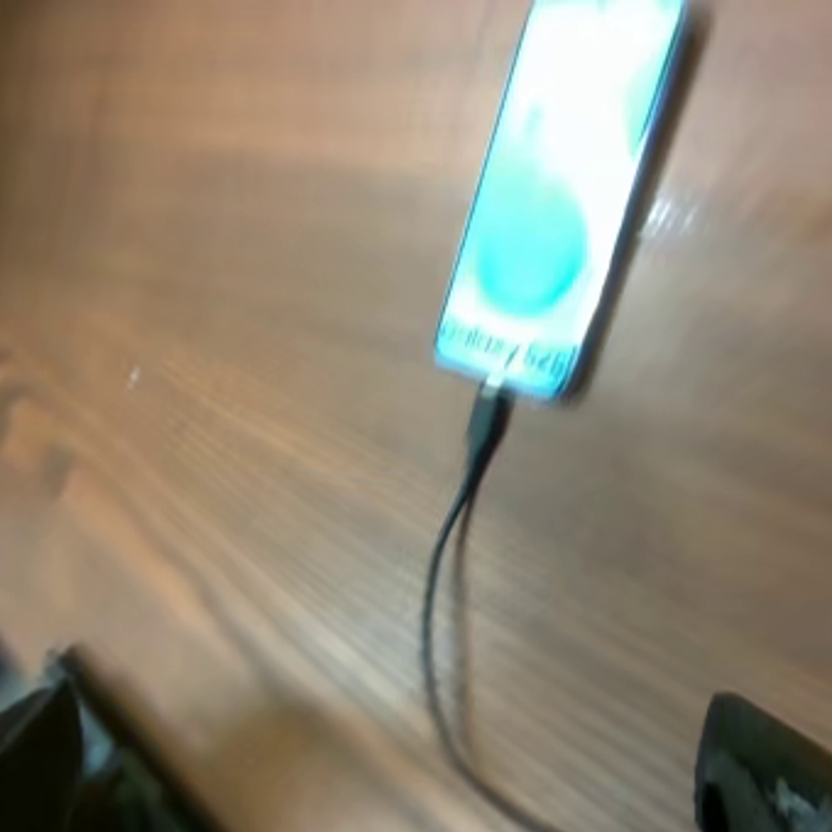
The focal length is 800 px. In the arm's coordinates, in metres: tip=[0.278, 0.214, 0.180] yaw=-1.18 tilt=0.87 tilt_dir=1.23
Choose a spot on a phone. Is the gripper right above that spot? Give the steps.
Phone: pixel (568, 160)
Where the gripper would land: (808, 609)
Error right in the image ≈ -0.073 m
Error up in the image ≈ 0.161 m
Image right, in the arm's axes = (cos(yaw), sin(yaw)) = (cos(-1.18), sin(-1.18)) = (0.381, -0.925)
Image up, in the arm's axes = (-sin(yaw), cos(yaw)) = (0.925, 0.381)
Move = error right × image right + error up × image up = -0.073 × (0.381, -0.925) + 0.161 × (0.925, 0.381) = (0.121, 0.129) m
Target = tip + move = (0.278, 0.214) + (0.121, 0.129) = (0.399, 0.343) m
Distance to move = √(0.121² + 0.129²) = 0.177 m
Lined up (within 0.02 m)? 0.177 ≥ 0.02, so no
